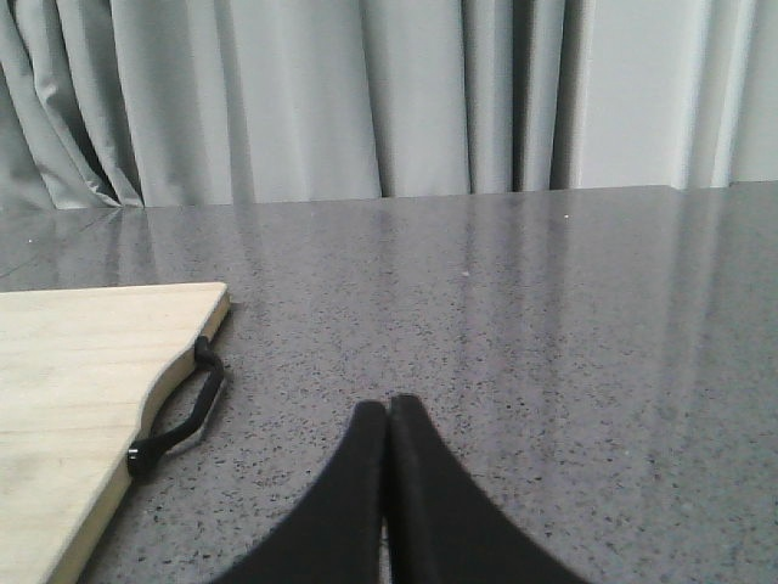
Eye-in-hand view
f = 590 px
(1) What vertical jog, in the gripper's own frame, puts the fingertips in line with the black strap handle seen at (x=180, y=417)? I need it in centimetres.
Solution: 9.9 down
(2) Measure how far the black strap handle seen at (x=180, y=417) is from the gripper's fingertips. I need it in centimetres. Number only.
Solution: 21.5
